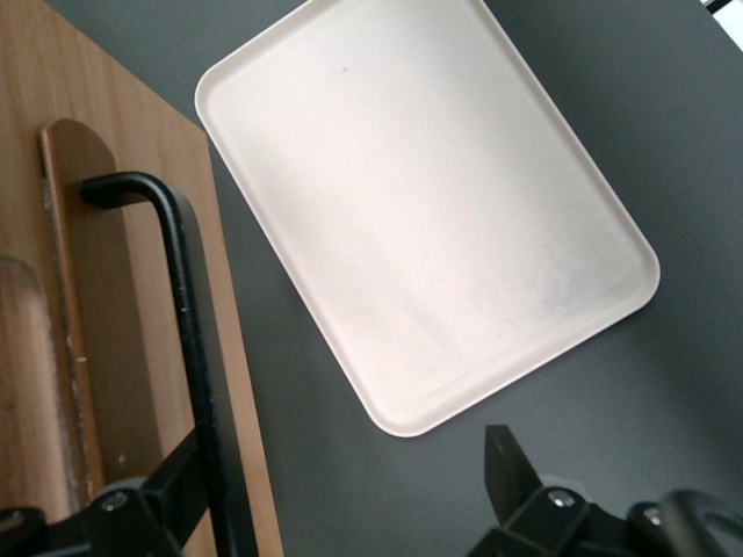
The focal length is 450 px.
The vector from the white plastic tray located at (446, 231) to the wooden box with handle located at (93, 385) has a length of 30 cm.
